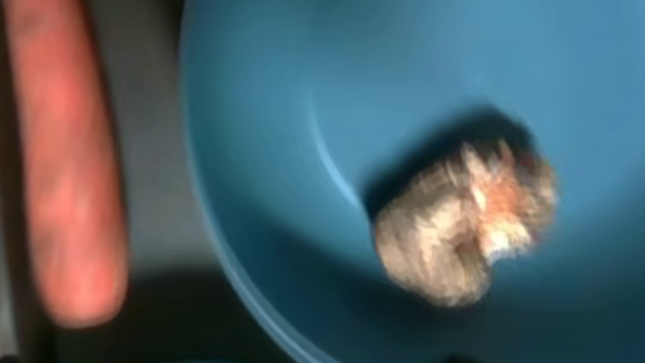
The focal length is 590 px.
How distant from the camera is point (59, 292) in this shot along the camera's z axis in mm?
169

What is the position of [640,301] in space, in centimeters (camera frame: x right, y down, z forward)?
(10.4, 4.0, 21.3)

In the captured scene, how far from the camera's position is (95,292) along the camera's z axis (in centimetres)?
17.2

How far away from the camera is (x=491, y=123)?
0.713 ft

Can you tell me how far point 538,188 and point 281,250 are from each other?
0.287ft

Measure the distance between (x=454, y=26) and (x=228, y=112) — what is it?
86 millimetres

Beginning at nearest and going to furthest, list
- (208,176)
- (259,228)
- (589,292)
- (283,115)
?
(208,176)
(259,228)
(283,115)
(589,292)

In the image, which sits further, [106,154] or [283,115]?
[283,115]

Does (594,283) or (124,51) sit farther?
(594,283)

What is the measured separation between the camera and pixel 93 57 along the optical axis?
0.17m

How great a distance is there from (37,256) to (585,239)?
0.620ft

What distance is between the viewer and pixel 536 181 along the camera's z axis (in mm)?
205

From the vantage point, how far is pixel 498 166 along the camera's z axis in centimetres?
19.8

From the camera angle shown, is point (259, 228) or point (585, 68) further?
point (585, 68)

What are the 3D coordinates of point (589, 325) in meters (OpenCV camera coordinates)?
(0.088, 0.048, 0.213)

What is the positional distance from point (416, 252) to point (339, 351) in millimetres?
40

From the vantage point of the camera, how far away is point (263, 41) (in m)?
0.18

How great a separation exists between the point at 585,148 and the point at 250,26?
132 mm

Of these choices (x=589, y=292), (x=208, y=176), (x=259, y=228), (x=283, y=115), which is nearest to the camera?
(x=208, y=176)

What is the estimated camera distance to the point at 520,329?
21.4cm

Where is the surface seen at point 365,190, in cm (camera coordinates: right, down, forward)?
(1.4, 0.3, 21.1)

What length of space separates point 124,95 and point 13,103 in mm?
36

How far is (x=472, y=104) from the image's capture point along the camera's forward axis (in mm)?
214
